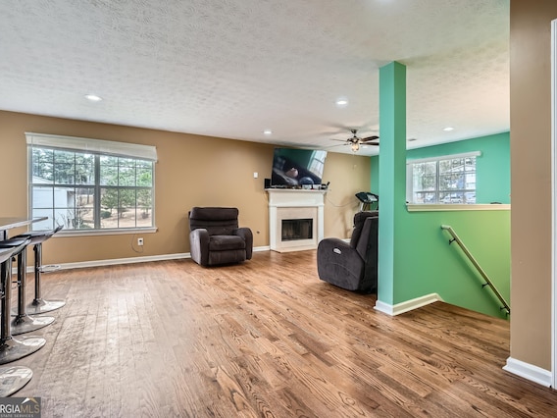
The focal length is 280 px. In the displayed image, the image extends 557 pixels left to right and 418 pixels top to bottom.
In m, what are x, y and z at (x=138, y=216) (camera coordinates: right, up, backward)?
(-2.52, -0.13, -5.17)

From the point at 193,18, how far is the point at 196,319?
2.49 metres

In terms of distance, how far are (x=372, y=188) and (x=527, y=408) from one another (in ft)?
23.0

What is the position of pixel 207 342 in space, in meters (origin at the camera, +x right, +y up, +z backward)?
(-0.54, -1.03, -2.15)

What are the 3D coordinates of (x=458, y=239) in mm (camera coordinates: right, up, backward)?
(2083, -356, -3093)

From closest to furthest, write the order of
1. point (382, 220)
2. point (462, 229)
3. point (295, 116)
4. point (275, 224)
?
point (382, 220), point (462, 229), point (295, 116), point (275, 224)

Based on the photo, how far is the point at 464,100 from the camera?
360cm

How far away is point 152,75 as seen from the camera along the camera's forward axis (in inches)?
119

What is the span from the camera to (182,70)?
9.53 ft

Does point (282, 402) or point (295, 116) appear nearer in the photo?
point (282, 402)

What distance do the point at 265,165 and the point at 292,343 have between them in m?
4.76

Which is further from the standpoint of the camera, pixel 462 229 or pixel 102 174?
pixel 102 174

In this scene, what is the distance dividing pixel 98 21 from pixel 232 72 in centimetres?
117

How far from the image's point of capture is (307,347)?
2.04m

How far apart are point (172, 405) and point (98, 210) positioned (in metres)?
4.33

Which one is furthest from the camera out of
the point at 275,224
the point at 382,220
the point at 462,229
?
the point at 275,224

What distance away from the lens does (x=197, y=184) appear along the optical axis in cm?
561

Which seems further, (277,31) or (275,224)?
(275,224)

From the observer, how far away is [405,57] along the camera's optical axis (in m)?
2.58

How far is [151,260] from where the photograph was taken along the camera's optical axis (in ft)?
17.0

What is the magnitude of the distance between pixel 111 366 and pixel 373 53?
10.6 feet

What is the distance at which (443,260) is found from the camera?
3024 millimetres

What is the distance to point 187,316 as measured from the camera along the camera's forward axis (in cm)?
268
